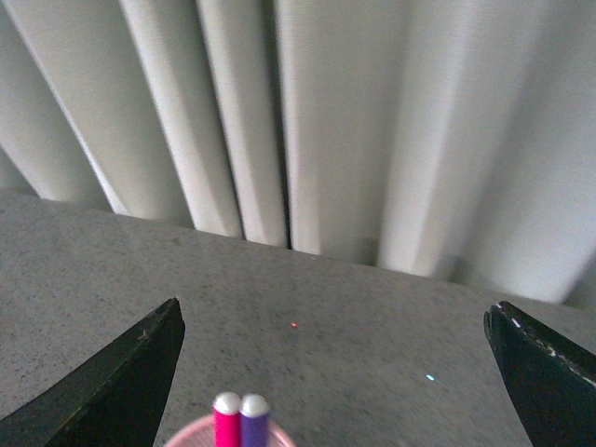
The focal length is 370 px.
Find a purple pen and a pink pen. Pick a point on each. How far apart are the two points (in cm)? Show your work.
Purple pen: pixel (255, 407), depth ≈ 19.6 cm
Pink pen: pixel (226, 404), depth ≈ 19.8 cm
Difference in the image plane ≈ 1.6 cm
Depth difference = 19.8 - 19.6 = 0.2 cm
Distance = sqrt(difference in the image plane^2 + depth difference^2) = sqrt(1.6^2 + 0.2^2) = 1.6 cm
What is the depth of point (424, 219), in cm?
35.5
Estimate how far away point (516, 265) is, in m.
0.389
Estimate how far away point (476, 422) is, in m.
0.296
